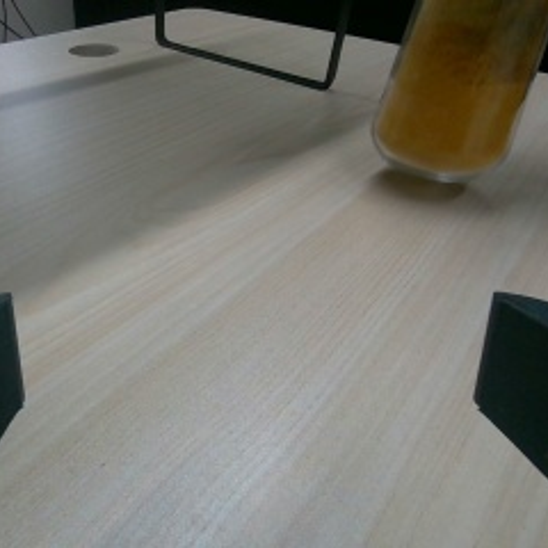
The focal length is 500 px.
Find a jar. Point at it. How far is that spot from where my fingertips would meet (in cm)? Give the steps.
Where the fingertips would meet: at (247, 307), depth ≈ 11.4 cm
Jar: at (457, 92), depth ≈ 25.9 cm
Forward = object depth - fingertip depth = 25.9 - 11.4 = 14.5 cm
Right of the fingertips ≈ 12.3 cm
Down from the fingertips ≈ -10.3 cm
Total distance = √(forward² + right² + down²) = √(14.5² + 12.3² + (-10.3)²) = 21.6 cm
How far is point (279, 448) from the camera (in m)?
0.163
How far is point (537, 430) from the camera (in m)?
0.082
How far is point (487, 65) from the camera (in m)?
0.248
